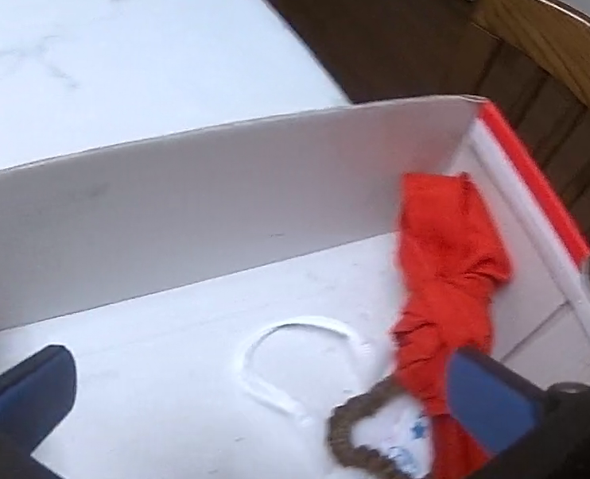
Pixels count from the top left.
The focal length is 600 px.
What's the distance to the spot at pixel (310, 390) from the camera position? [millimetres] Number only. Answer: 279
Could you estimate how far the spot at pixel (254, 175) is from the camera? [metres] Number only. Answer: 0.248
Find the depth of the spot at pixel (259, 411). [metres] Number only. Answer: 0.269
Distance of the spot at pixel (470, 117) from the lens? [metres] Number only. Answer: 0.271
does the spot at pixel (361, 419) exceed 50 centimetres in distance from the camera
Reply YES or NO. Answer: NO
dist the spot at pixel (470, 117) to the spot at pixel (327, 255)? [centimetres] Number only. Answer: 10.7
